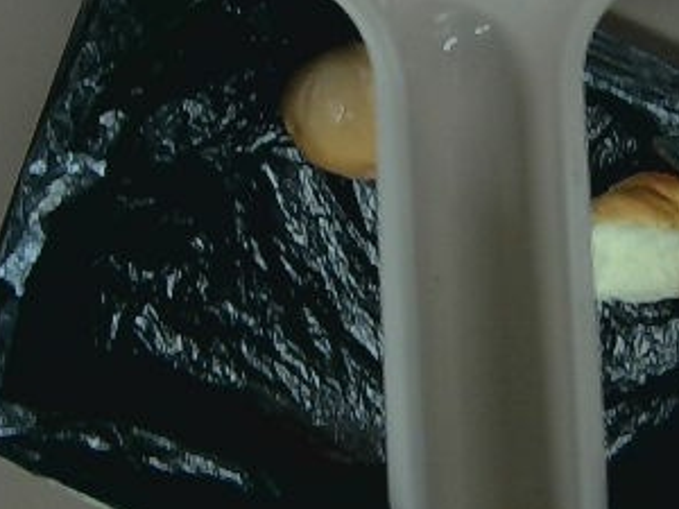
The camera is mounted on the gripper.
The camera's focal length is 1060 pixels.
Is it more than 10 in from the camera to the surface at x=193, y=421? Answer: Yes.
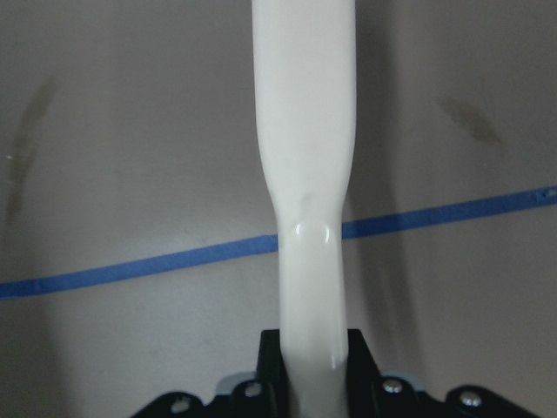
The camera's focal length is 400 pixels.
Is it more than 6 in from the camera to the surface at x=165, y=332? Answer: Yes.
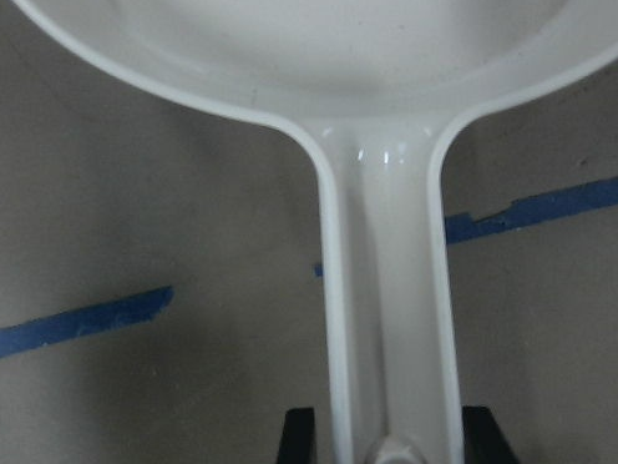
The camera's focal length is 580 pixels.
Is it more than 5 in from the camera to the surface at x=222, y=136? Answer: Yes.
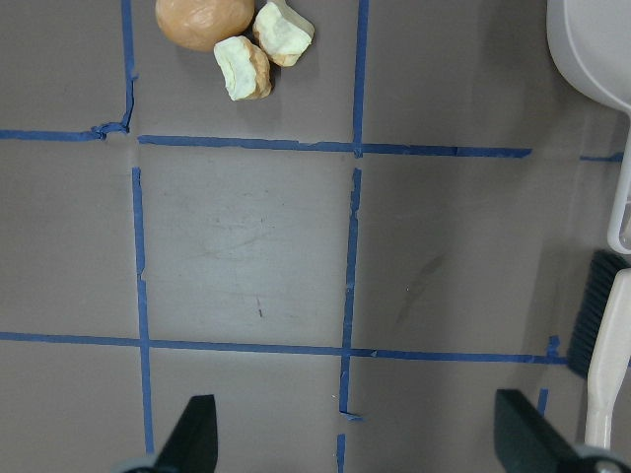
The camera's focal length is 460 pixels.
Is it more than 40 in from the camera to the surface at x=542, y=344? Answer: No.
